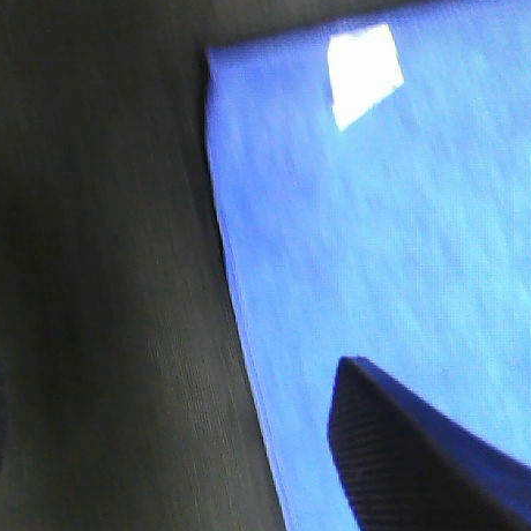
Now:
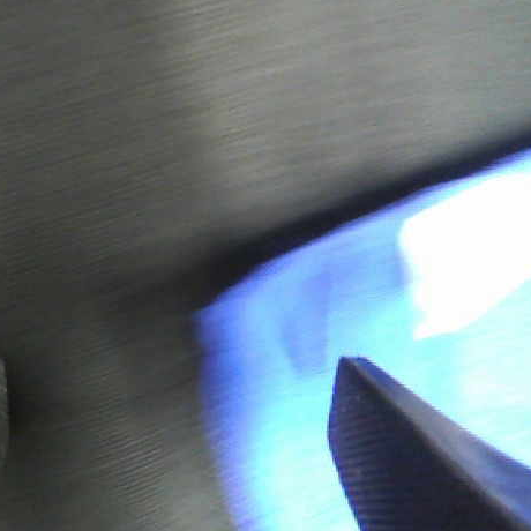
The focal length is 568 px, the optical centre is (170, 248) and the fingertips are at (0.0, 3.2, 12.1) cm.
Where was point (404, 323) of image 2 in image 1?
[329, 112]
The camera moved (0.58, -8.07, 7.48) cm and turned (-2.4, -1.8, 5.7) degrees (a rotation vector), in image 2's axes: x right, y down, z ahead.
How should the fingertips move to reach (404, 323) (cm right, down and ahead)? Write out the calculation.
In image 1: (329, 112)
Lens distortion: small
Without the rotation = (329, 112) rotated by (2.4, 1.8, -5.7) degrees = (335, 69)
Parallax in y = 69 − 323 = -254 px
Pixels from centre = 69 − 248 = -179 px
Depth = (focal length × move down − pixels from centre × move ahead) / parallax = (568 × (-8.07) − (-179) × 7.48) / (-254) = (-4583.76 − (-1338.92)) / (-254) = -3244.84 / (-254) = 12.8 cm
Right of the camera = (x − centre x) × depth / focal length = (404 − 170) × 12.8 / 568 = 5.3 cm
Down from the camera = (y − centre y) × depth / focal length = (323 − 248) × 12.8 / 568 = 1.7 cm
Offset = (right, down, depth) − fingertips = (5.3, 1.7, 12.8) − (0.0, 3.2, 12.1) = (5.3, -1.5, 0.7) cm
Between the fingers? no
